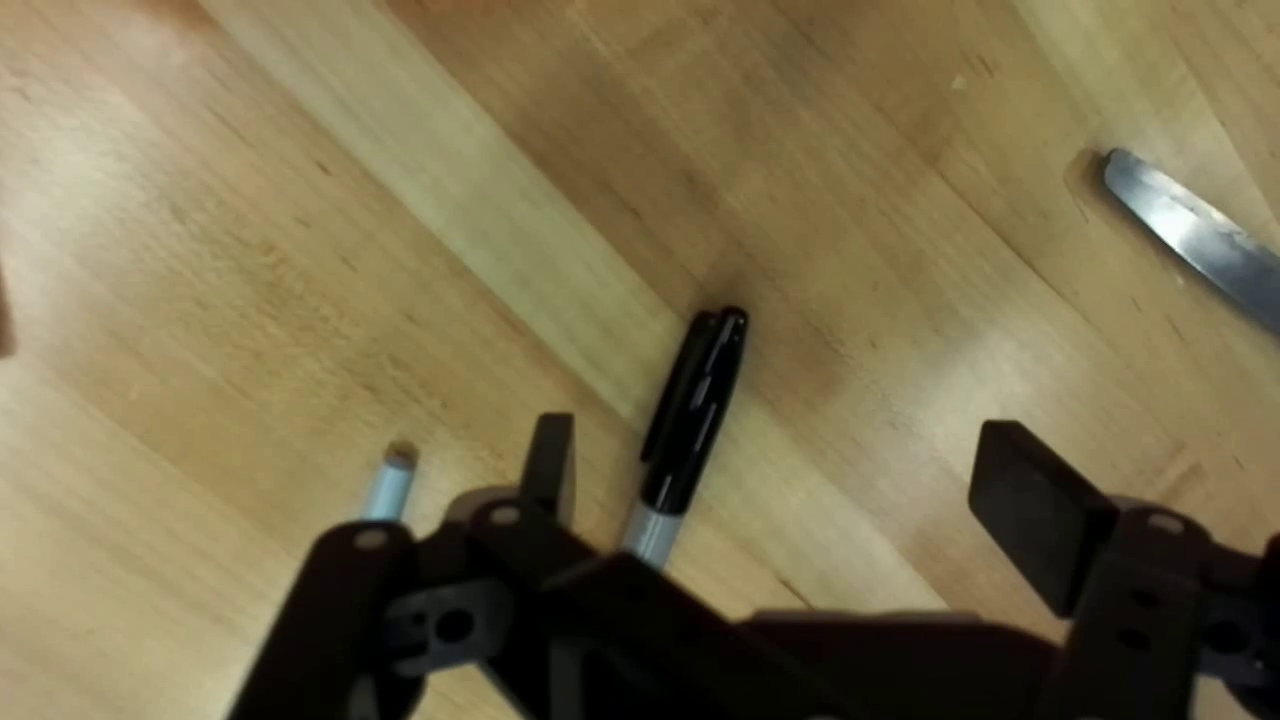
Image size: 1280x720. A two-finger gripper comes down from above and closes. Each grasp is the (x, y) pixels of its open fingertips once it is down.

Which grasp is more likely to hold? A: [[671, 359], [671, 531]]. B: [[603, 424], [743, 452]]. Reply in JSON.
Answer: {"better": "B", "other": "too_narrow"}

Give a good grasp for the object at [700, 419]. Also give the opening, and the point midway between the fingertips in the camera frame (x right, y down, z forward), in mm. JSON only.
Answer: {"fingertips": [[609, 399], [749, 440]], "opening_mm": 36, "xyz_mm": [10, 14, 177]}

